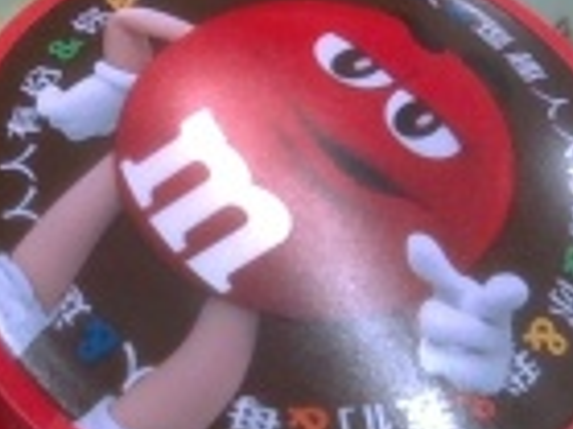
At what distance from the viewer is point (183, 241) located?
69mm

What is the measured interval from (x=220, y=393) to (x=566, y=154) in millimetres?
37

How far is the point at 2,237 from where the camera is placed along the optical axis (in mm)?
67

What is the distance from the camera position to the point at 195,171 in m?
0.071

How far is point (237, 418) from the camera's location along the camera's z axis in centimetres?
6.3

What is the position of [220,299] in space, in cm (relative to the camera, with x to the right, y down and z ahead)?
(-0.5, 0.6, 6.7)

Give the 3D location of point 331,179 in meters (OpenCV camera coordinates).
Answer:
(0.003, -0.003, 0.073)

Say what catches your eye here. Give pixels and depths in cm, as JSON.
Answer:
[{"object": "candy jar", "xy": [298, 241], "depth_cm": 7.0}]

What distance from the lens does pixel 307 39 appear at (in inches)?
3.08

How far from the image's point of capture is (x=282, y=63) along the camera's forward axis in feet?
0.251

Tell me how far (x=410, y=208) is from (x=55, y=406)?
0.031m

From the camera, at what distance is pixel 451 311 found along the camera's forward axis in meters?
0.070

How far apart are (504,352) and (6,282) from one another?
3.7cm

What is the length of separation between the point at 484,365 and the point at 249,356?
0.057ft

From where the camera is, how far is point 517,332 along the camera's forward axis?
0.071m
